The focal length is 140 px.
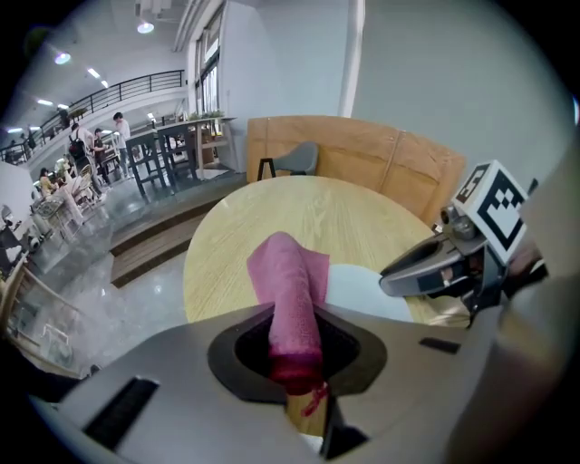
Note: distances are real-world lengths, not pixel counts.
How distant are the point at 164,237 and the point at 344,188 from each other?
153.0cm

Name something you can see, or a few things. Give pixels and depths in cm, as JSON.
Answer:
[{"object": "rolled pink cloth", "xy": [293, 289], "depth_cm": 9.3}]

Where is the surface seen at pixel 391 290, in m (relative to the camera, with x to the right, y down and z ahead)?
(0.132, 0.077, 0.147)

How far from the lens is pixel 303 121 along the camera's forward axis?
3.103ft

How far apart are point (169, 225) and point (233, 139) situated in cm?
135.6

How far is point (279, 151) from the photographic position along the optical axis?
1.259 m

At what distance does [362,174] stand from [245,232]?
3.016ft

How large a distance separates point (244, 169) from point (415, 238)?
80.49 inches

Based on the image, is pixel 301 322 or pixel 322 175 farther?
pixel 322 175

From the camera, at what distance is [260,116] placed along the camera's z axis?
1.290 metres

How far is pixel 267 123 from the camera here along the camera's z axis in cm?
119.1

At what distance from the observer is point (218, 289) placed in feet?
0.494

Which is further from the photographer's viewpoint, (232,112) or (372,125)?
(232,112)

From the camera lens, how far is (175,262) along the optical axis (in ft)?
3.071

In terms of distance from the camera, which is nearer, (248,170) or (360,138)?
(360,138)

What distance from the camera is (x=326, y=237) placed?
0.789 feet

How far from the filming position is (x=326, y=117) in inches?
31.74

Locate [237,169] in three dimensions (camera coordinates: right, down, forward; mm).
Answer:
(-774, -912, 1826)
